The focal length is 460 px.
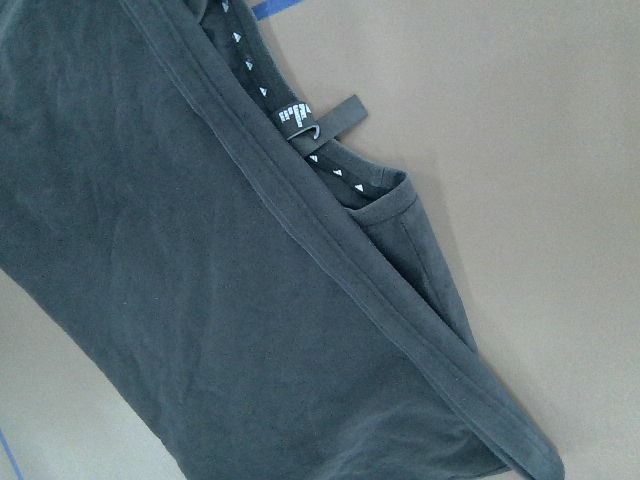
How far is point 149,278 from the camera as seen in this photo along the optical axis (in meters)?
0.394

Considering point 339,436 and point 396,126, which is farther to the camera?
point 339,436

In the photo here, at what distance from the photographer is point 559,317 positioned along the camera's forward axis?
0.975 ft

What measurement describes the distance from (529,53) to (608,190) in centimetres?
9.2

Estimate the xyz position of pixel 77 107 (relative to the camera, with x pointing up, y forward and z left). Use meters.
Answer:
(0.105, 0.369, 0.195)

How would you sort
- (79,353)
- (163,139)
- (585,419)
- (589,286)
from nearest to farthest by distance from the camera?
1. (589,286)
2. (585,419)
3. (163,139)
4. (79,353)

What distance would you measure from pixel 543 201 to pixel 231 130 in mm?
208

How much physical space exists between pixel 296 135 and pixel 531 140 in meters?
0.146

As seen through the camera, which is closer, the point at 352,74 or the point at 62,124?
the point at 352,74

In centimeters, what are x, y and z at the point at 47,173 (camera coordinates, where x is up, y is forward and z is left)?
(5.6, 39.8, 23.6)

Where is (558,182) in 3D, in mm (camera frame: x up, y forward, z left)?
(34, 276, -142)

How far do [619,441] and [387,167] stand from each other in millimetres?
239

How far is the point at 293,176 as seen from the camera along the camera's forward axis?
1.034 feet

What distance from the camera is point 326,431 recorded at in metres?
0.370

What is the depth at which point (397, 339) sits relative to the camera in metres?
0.324

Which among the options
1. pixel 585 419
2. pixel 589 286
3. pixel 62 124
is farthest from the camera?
pixel 62 124

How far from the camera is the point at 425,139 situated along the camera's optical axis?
0.295 metres

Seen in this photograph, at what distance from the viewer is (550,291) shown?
29.5 centimetres

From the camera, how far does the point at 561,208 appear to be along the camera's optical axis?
11.00 inches

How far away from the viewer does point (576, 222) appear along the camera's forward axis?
27.9cm

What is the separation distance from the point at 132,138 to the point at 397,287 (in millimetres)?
233

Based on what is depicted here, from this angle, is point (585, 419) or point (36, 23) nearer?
point (585, 419)

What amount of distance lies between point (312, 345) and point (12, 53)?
0.330 metres
